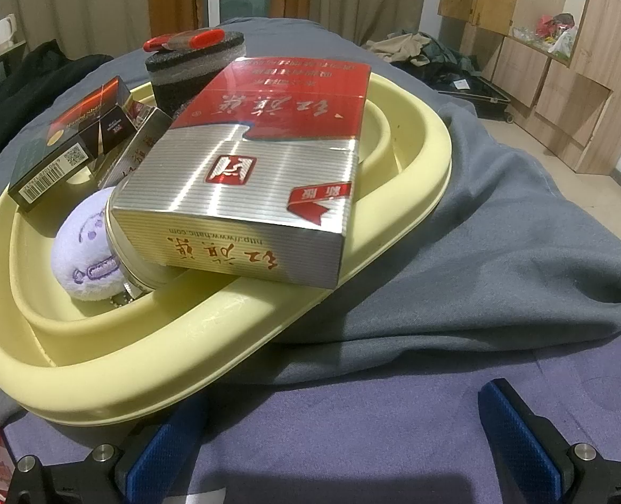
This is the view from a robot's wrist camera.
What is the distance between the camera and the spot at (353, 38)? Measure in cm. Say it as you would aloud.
one hundred sixty-six centimetres
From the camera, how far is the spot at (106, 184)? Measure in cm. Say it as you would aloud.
sixteen centimetres
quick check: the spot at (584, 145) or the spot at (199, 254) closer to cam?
the spot at (199, 254)
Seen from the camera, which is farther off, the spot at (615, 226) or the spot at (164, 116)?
the spot at (615, 226)
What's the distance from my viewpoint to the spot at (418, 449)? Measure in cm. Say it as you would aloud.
nine centimetres
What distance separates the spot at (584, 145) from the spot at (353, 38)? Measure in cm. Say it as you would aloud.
one hundred forty centimetres
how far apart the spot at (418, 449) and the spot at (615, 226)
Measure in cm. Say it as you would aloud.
one hundred fifty-two centimetres
